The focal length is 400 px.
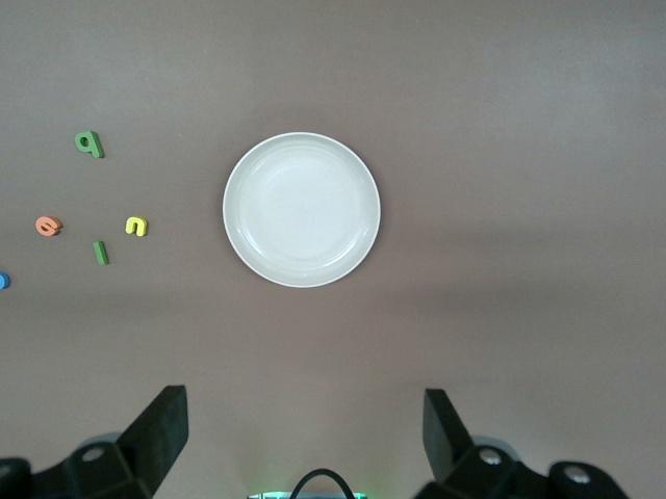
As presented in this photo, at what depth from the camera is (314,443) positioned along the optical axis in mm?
630

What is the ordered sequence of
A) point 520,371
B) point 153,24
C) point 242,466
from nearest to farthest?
point 153,24 < point 520,371 < point 242,466

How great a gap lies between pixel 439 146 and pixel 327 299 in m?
0.255

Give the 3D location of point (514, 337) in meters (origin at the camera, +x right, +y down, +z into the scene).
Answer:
(0.261, 0.126, 0.586)

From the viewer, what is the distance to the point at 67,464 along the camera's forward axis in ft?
0.337

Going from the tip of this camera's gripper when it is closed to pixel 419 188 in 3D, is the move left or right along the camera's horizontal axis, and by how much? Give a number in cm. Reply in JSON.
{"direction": "right", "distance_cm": 12.1}

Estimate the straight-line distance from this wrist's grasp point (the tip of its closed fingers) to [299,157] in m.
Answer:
0.388

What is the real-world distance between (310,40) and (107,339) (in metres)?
0.493

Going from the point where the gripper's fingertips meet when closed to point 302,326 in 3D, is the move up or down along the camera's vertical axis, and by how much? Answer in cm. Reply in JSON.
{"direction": "down", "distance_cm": 4.9}

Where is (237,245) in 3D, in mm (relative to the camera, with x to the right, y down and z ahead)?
(-127, -7, 521)

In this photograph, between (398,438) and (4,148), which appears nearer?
(4,148)

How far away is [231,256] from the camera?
21.58 inches

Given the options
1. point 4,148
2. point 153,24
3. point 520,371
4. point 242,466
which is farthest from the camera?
point 242,466

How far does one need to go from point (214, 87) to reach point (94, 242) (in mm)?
263

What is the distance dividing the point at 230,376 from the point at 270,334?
0.093 meters

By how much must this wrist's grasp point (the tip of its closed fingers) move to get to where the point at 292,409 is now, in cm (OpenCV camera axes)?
(-5.4, 18.2, 44.9)

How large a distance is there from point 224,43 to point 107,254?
0.315 m

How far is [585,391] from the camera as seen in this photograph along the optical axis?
611 mm

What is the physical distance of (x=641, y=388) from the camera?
2.001 ft

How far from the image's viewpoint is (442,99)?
497 mm

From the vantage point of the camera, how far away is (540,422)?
2.050 ft

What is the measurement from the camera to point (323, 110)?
1.636ft

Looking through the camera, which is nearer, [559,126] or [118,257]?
[559,126]

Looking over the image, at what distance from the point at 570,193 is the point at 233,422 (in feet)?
1.927

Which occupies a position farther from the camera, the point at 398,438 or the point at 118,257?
the point at 398,438

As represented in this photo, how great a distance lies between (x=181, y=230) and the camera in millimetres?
537

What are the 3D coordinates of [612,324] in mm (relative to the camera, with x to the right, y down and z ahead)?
(405, 108, 583)
